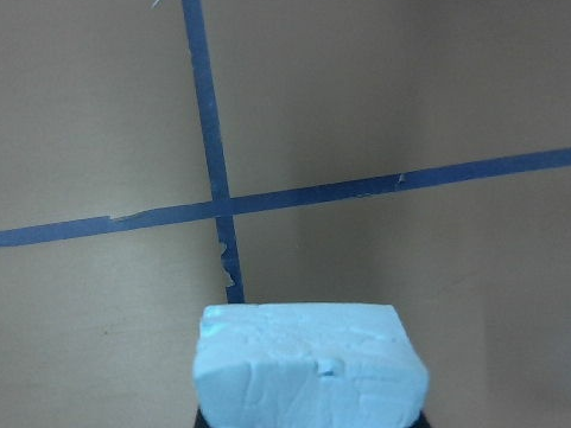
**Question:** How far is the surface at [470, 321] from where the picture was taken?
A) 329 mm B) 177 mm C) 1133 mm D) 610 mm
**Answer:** A

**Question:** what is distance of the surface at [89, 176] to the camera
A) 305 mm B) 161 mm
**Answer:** A

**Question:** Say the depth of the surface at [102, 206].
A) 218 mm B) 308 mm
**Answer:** B

